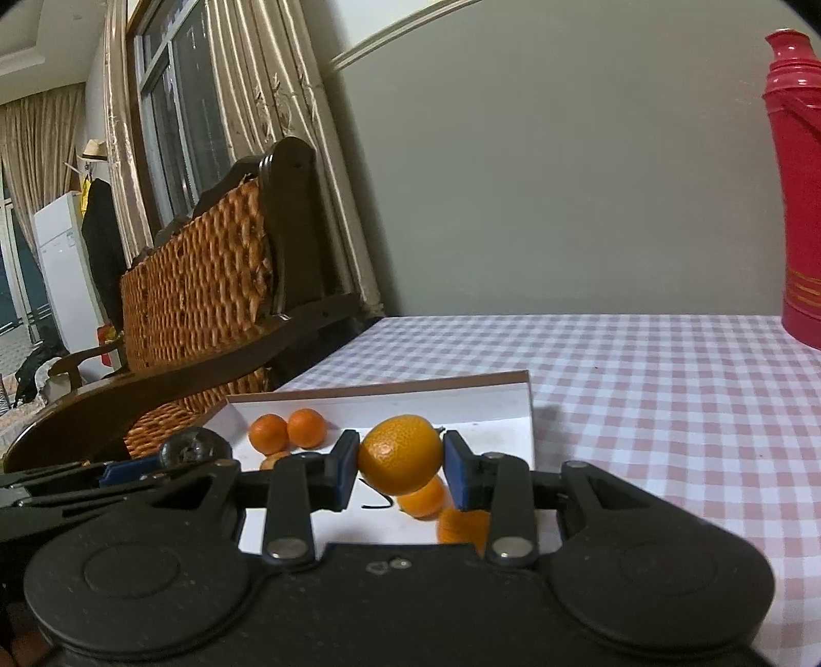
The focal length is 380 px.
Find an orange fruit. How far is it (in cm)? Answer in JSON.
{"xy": [400, 454], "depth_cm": 12.4}
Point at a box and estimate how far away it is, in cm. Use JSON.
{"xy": [488, 408], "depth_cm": 29.4}
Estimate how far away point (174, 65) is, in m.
1.094
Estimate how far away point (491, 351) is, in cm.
46.1
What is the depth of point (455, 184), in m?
0.582
